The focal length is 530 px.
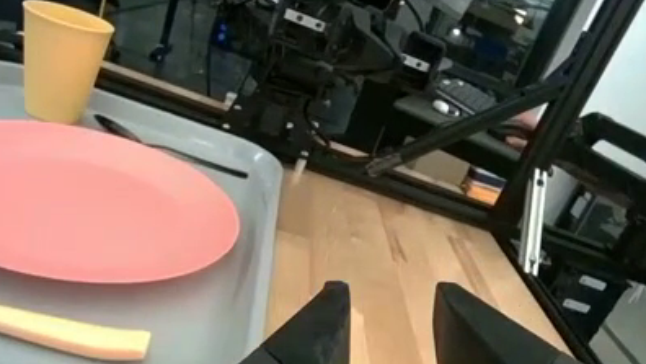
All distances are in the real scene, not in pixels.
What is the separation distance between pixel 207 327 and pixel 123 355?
6.9 centimetres

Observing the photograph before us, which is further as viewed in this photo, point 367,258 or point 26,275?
point 367,258

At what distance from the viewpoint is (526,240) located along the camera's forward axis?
2.314ft

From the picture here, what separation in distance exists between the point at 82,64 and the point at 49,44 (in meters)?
0.034

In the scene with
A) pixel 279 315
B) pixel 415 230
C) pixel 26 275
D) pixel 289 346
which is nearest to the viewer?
pixel 289 346

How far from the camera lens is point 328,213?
627mm

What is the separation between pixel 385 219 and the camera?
2.218ft

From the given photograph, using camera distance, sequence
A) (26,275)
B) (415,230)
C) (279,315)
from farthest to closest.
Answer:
(415,230)
(279,315)
(26,275)

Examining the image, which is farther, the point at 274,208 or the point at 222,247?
the point at 274,208

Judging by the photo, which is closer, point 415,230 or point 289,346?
point 289,346

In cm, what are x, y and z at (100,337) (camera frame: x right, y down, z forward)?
(-12.9, 9.0, 30.6)

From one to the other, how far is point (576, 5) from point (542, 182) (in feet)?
8.769

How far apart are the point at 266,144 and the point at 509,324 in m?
0.645

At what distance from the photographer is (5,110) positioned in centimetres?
56.9

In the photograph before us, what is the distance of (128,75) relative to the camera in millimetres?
784

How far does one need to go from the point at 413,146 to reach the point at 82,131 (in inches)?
16.57

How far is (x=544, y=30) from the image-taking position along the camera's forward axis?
301.5 centimetres

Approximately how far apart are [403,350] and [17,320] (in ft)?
0.900

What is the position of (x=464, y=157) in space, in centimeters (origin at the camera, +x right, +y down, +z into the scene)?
(29.0, -4.9, 108.0)

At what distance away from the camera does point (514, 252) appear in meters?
0.725

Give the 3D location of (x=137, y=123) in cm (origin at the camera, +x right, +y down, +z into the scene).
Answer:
(-22.2, -7.0, 64.9)

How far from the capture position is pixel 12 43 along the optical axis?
2.387ft

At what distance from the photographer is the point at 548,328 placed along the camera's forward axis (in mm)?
551
